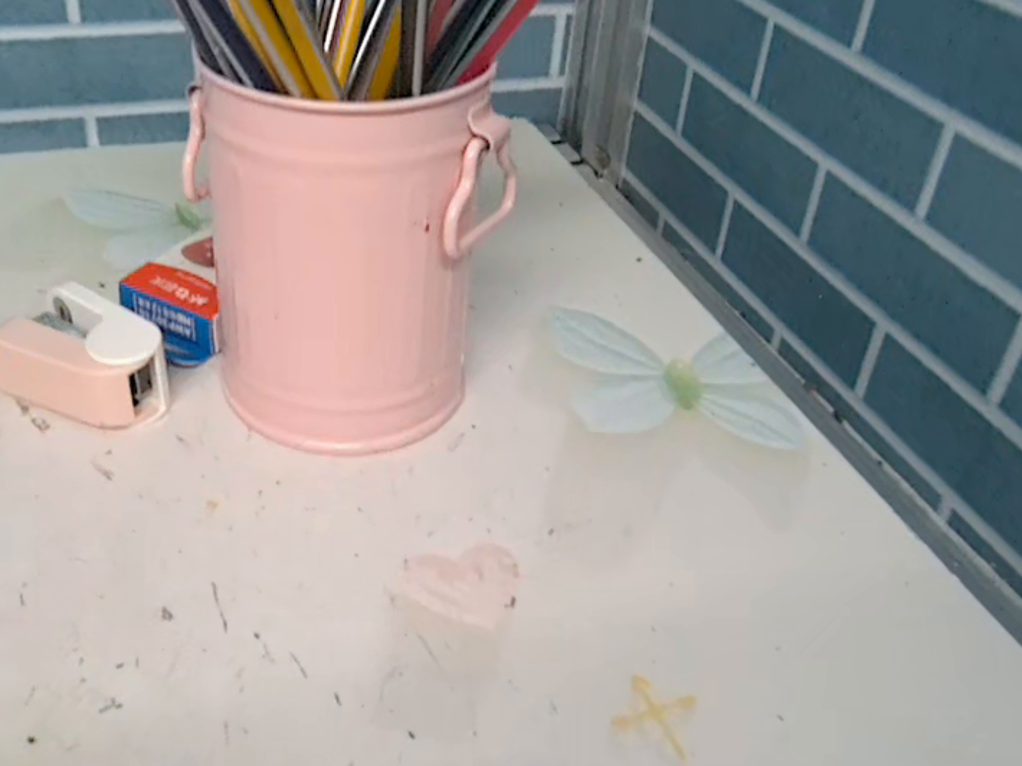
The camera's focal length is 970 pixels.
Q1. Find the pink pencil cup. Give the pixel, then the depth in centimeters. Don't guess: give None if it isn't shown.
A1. (340, 278), 30.7 cm

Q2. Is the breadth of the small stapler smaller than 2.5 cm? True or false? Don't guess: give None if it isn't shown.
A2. False

